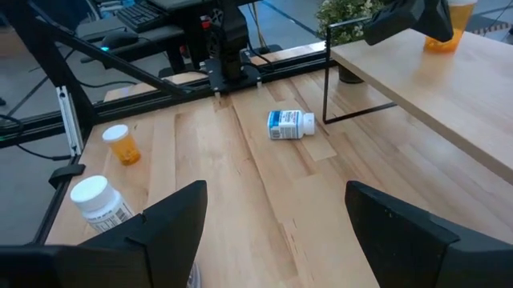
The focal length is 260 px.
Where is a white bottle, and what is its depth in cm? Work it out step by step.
Pixel: (291, 124)
Opposite edges: (268, 125), (314, 125)
Span in pixels = 314 - 268 = 46 px
Actual span ≈ 8.3 cm
Distance from the camera = focal length × actual span / span in pixels = 260 × 8.3 / 46 = 46.9 cm
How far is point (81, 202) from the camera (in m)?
0.302
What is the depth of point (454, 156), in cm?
40.0
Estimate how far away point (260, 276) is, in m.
0.302
